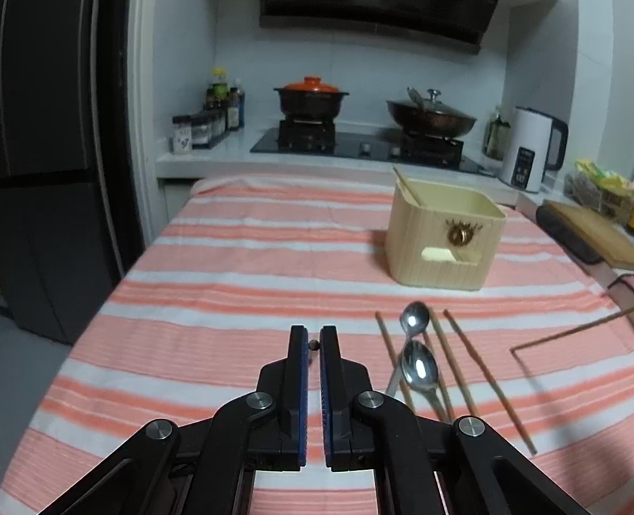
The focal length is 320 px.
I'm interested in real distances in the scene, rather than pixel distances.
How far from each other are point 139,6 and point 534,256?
1056 millimetres

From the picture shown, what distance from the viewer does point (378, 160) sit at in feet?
2.875

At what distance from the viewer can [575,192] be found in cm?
80.8

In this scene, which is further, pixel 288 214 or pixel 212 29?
pixel 212 29

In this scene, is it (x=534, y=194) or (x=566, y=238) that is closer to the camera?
(x=566, y=238)

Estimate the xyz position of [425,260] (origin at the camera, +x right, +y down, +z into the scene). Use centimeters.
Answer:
(15.4, 0.5, 44.5)

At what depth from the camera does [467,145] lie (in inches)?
51.35

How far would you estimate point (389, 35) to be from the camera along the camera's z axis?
107.3 cm

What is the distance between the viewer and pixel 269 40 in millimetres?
1091

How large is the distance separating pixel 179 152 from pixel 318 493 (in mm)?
867

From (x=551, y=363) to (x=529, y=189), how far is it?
0.658 m

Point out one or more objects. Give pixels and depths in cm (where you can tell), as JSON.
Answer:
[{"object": "fridge", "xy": [24, 115]}, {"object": "striped cloth", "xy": [234, 300], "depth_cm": 40.8}, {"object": "cream utensil box", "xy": [445, 242], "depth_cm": 42.6}]

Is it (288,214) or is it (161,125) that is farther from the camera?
(161,125)

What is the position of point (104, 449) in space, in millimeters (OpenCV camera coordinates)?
(-188, 173, 206)

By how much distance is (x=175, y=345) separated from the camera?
33.3cm

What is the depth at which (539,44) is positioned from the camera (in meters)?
0.826

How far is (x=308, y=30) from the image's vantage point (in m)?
1.071

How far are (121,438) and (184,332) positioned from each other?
15.4 centimetres
